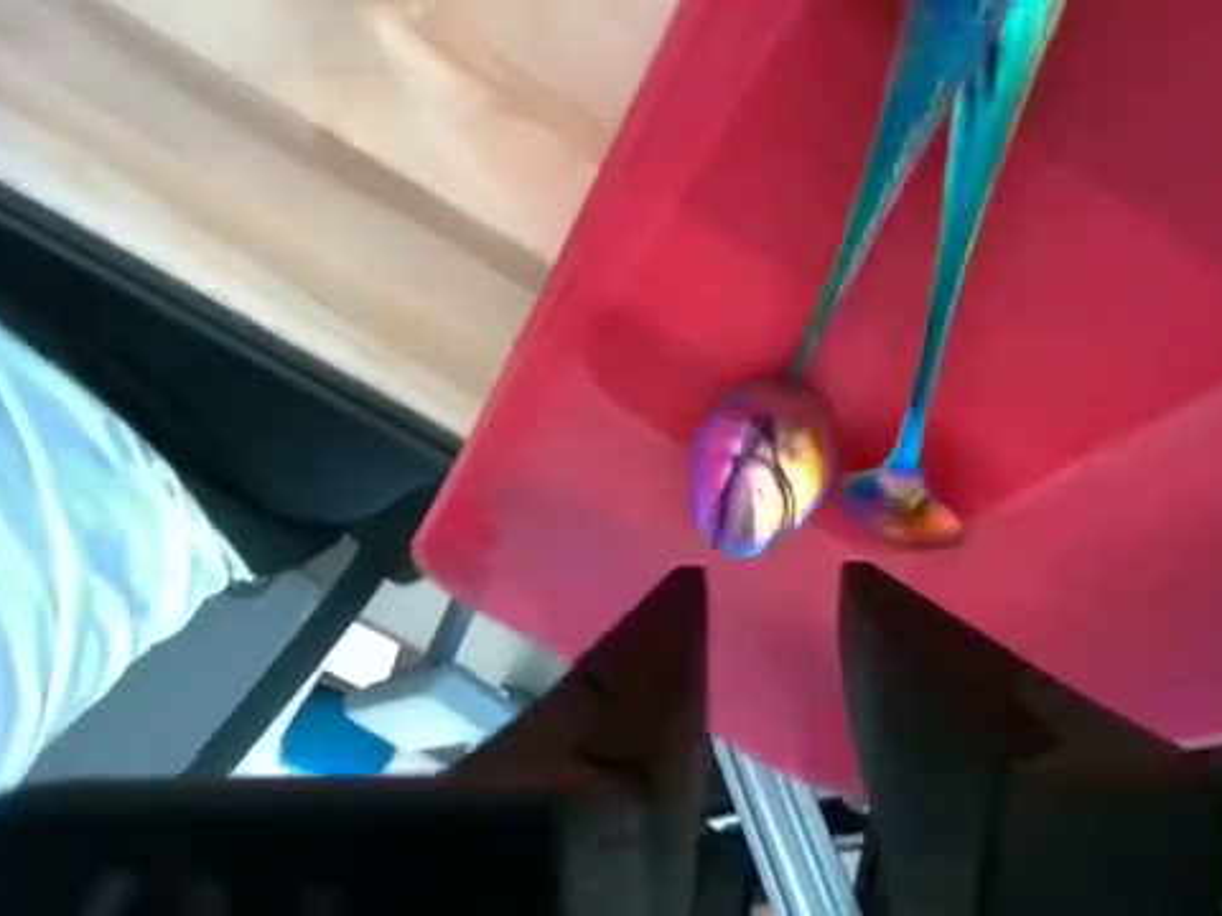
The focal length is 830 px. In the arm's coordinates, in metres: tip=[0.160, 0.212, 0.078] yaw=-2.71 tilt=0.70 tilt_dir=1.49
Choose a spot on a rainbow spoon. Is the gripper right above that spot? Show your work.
Rainbow spoon: at (762, 456)
Going straight down, the gripper lands at: (922, 226)
Offset right in the picture ≈ -0.018 m
Offset up in the picture ≈ -0.048 m
Picture right, in the arm's axes = (cos(yaw), sin(yaw)) = (cos(-2.71), sin(-2.71)) = (-0.908, -0.418)
Picture up, in the arm's axes = (-sin(yaw), cos(yaw)) = (0.418, -0.908)
Move = offset right × picture right + offset up × picture up = -0.018 × (-0.908, -0.418) + (-0.048) × (0.418, -0.908) = (-0.004, 0.051) m
Goal = tip + move = (0.160, 0.212) + (-0.004, 0.051) = (0.156, 0.263) m
Length of the move = √((-0.004)² + 0.051²) = 0.051 m
Lined up (within 0.02 m)? 0.051 ≥ 0.02, so no
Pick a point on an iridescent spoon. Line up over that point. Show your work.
Iridescent spoon: at (892, 499)
Going straight down, the gripper lands at: (922, 226)
Offset right in the picture ≈ 0.012 m, after correcting for the viewing angle (in raw pixels, the point is left of the landing spot)
Offset up in the picture ≈ -0.077 m
Picture right, in the arm's axes = (cos(yaw), sin(yaw)) = (cos(-2.71), sin(-2.71)) = (-0.908, -0.418)
Picture up, in the arm's axes = (-sin(yaw), cos(yaw)) = (0.418, -0.908)
Move = offset right × picture right + offset up × picture up = 0.012 × (-0.908, -0.418) + (-0.077) × (0.418, -0.908) = (-0.043, 0.065) m
Goal = tip + move = (0.160, 0.212) + (-0.043, 0.065) = (0.117, 0.277) m
Length of the move = √((-0.043)² + 0.065²) = 0.078 m
Already lined up (within 0.02 m)? 0.078 ≥ 0.02, so no
